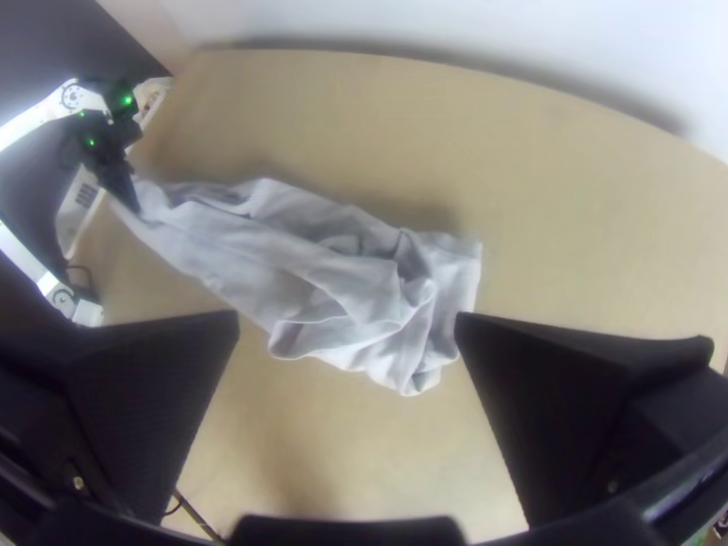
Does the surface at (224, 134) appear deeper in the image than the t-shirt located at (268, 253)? Yep.
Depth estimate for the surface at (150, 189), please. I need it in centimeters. 46.6
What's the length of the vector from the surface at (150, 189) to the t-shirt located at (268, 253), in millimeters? 255
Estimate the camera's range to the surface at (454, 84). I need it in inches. 16.7
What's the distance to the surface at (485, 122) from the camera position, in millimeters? 394
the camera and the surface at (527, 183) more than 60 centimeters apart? Nope.
